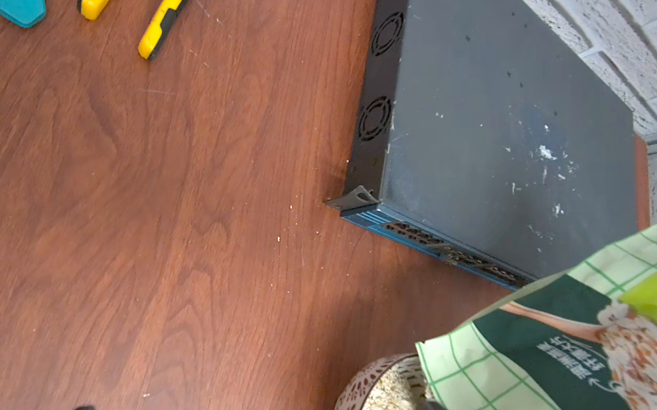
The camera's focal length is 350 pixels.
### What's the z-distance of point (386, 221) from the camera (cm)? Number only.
29.1

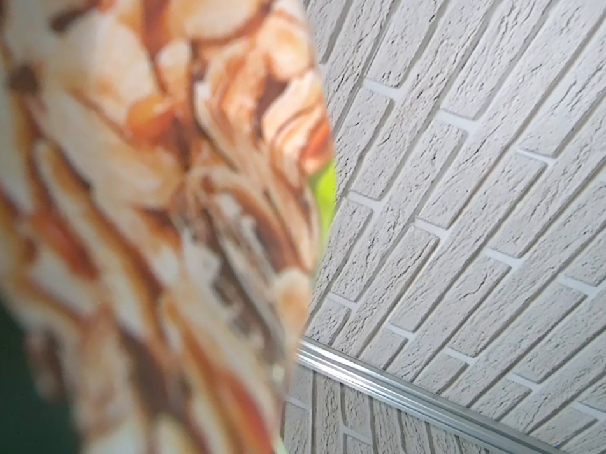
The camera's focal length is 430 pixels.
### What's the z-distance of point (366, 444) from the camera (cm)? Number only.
75.0

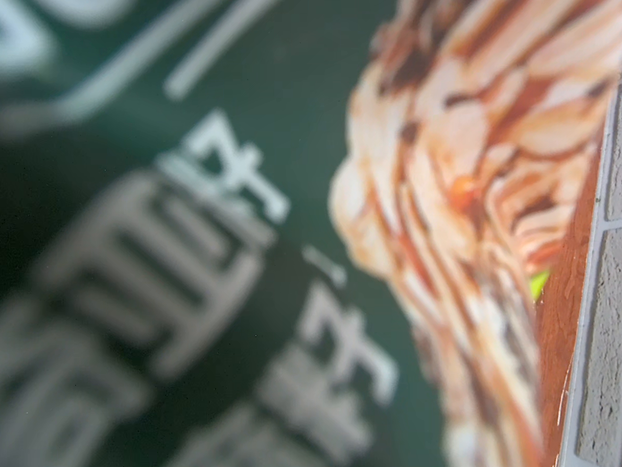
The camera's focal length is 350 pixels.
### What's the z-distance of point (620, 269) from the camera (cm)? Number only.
38.8

